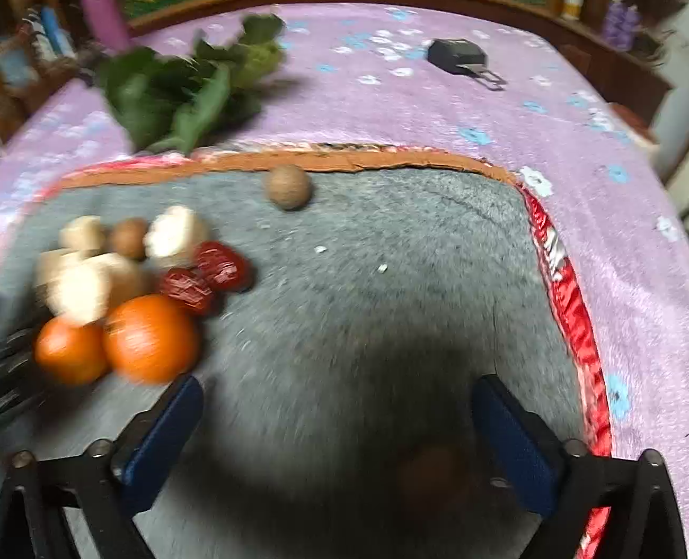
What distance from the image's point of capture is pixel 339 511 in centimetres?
9.3

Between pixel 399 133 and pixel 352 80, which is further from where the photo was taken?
pixel 352 80

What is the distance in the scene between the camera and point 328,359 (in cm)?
12.4

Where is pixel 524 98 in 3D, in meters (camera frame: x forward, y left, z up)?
(0.244, -0.175, 0.175)

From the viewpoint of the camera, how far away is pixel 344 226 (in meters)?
0.155

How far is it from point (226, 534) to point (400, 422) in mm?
79

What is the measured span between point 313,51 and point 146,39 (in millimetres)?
493

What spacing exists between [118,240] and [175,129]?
0.106 meters

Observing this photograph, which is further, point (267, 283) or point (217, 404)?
point (267, 283)

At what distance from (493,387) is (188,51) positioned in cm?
53.1

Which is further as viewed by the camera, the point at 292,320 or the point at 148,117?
the point at 148,117

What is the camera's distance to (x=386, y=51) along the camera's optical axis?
29.3 cm

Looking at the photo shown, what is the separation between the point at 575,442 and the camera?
63 millimetres

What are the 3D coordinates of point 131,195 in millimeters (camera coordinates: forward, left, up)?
(173, 136, 55)

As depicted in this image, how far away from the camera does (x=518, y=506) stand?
0.087 m

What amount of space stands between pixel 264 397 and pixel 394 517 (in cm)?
6.6

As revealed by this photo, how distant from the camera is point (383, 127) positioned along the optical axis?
207mm

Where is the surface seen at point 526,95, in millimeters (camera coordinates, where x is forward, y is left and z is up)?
(246, -179, 180)

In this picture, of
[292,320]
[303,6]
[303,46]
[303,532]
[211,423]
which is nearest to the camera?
[303,532]

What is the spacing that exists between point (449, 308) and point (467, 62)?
268 millimetres

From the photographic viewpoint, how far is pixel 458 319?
128mm

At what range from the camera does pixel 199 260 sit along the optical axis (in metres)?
0.130

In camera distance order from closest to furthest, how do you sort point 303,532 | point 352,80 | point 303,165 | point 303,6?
point 303,532 → point 303,165 → point 352,80 → point 303,6
